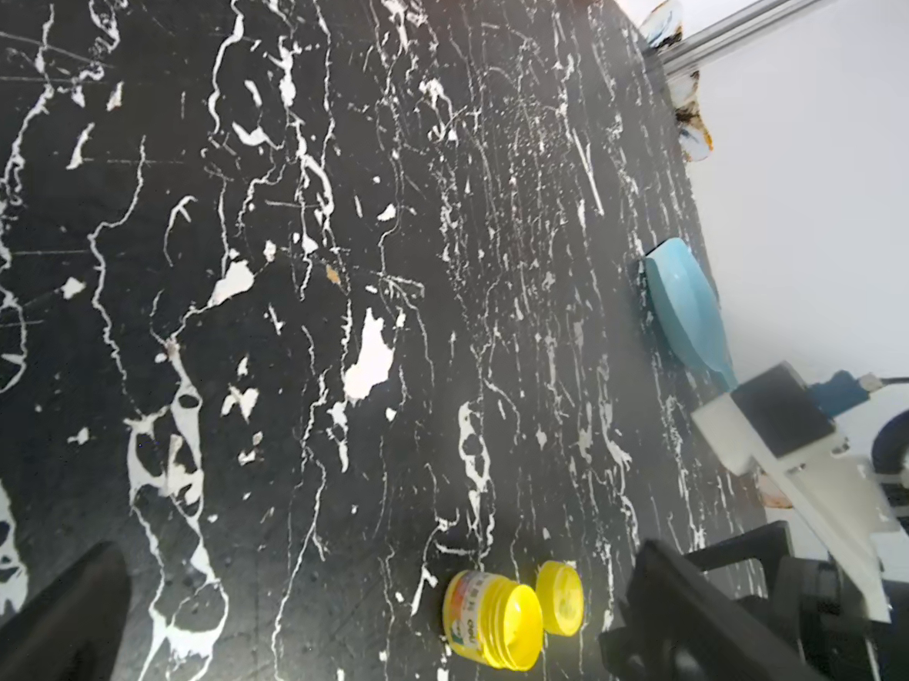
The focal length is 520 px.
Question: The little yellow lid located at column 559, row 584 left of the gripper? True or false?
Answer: False.

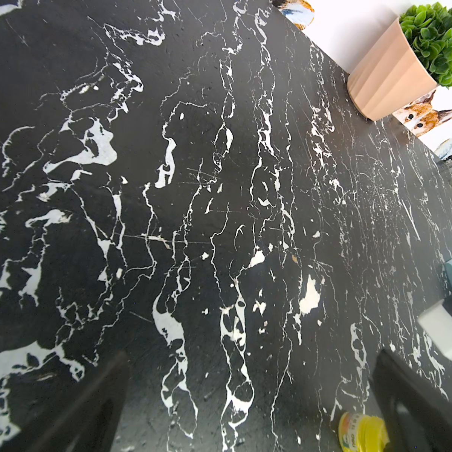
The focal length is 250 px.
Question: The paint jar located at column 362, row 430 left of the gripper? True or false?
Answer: False.

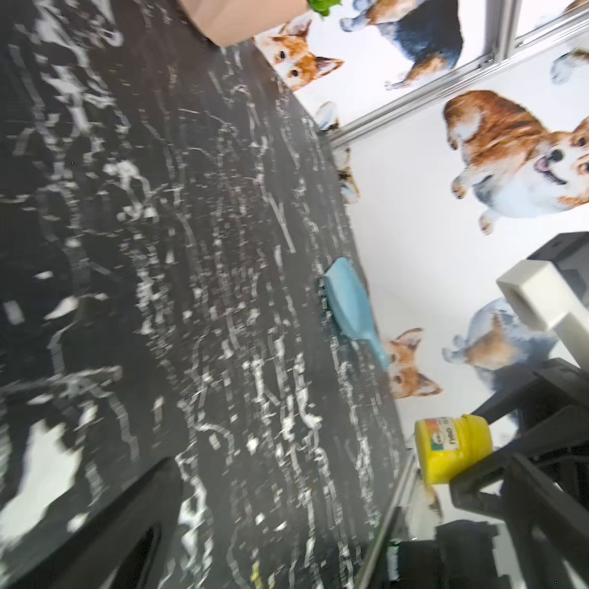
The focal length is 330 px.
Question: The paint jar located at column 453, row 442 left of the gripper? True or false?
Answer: False.

